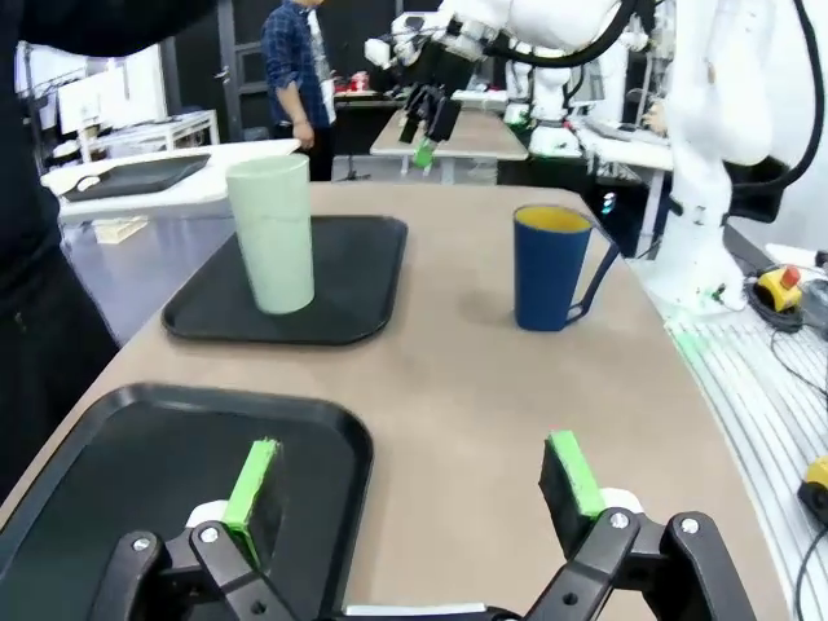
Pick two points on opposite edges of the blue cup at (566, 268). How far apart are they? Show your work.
Real span ≈ 12.2 cm
Edges: (566, 208), (566, 325)
Span in the image = 325 − 208 = 117 px
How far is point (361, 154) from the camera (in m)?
4.270
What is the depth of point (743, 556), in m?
0.242
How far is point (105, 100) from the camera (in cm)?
319.3
